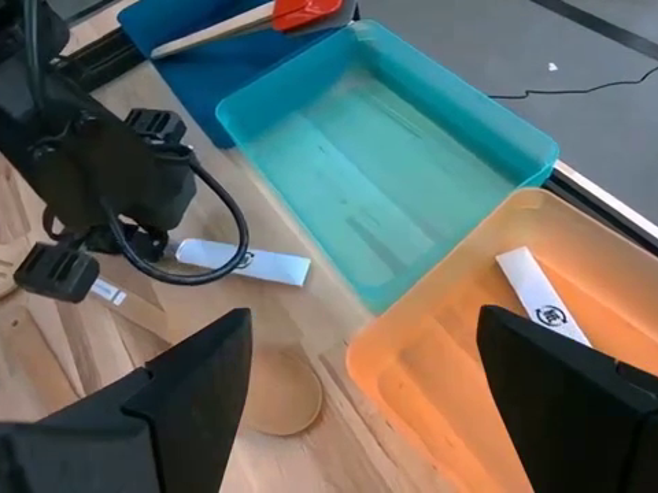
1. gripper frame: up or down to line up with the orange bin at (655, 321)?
Move down.
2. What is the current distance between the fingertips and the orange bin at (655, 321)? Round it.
Estimated at 11 inches.
